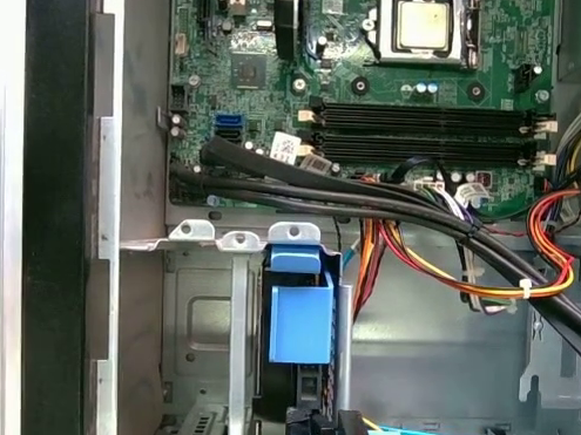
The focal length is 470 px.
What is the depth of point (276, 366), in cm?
16.1
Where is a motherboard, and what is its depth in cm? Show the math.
Position in the image: (337, 67)
Edge pixels: (171, 80), (551, 87)
Span in pixels = √((551 - 171)² + (87 - 80)²) = 380 px
Physical span ≈ 24.4 cm
Depth = focal length · physical span / span in pixels = 470 · 24.4 / 380 = 30.2 cm
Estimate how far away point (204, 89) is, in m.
0.291
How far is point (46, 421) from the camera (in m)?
0.139
